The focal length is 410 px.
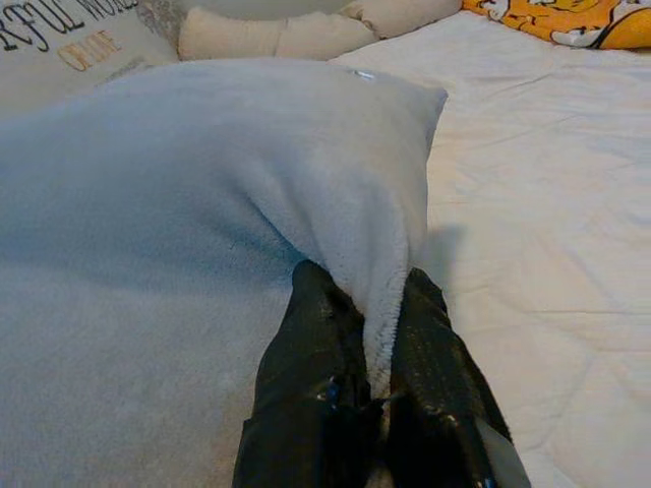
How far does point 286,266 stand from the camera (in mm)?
110

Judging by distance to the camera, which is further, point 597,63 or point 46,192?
point 597,63

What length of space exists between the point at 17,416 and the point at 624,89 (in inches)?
27.16

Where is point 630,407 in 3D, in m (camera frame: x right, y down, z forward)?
(0.183, 0.101, 0.249)

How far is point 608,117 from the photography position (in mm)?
503

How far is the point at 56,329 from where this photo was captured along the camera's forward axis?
11.0 centimetres

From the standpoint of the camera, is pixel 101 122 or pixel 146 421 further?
pixel 101 122

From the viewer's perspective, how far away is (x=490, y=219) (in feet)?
1.35

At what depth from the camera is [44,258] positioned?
12.4 centimetres

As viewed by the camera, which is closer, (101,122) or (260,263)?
(260,263)

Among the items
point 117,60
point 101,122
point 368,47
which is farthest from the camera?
point 368,47

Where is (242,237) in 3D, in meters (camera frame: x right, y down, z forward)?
(-0.023, -0.001, 0.112)

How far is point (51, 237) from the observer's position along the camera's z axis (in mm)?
124

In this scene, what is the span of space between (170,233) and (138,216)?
11 mm

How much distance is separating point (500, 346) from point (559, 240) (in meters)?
0.13

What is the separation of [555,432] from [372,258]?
0.24 meters

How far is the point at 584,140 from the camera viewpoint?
47.8 cm

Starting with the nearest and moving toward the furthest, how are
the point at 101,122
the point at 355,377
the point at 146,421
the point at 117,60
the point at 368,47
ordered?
the point at 355,377
the point at 146,421
the point at 101,122
the point at 117,60
the point at 368,47

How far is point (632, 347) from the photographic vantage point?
10.85 inches

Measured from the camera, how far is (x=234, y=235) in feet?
0.37

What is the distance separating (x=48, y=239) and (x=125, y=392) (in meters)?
0.06

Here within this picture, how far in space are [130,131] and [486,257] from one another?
32.1cm

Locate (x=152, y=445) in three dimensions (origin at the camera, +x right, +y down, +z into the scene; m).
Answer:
(-0.037, 0.044, 0.088)
